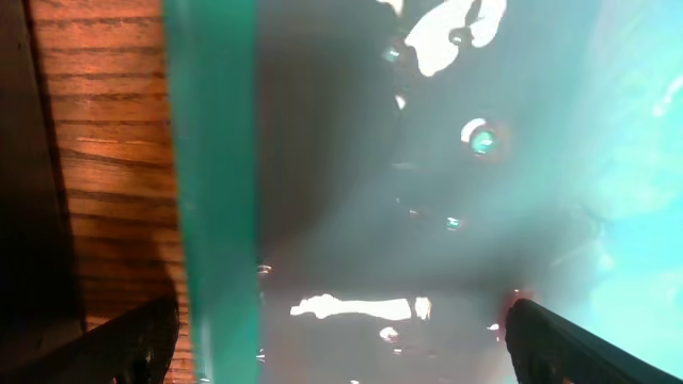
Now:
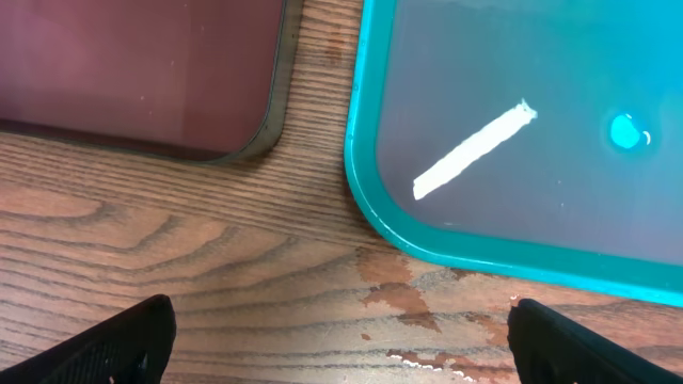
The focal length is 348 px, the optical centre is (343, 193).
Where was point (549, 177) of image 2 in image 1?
out of view
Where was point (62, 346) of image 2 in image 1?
on the gripper
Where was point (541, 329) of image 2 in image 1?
on the gripper
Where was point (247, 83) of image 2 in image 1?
out of view
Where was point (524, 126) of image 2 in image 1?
out of view
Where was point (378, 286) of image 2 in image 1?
out of view
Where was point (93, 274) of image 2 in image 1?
out of view
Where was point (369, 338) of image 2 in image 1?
out of view
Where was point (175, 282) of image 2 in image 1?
out of view
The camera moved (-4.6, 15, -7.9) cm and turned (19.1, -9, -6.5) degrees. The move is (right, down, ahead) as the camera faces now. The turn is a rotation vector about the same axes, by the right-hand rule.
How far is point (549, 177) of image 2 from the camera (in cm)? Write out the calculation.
Match in image 1: out of view, so can't triangulate
Depth by eye ≈ 15.3 cm
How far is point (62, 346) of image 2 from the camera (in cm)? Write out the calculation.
Match in image 1: it moves with the camera, so can't triangulate
Depth by eye ≈ 6.5 cm
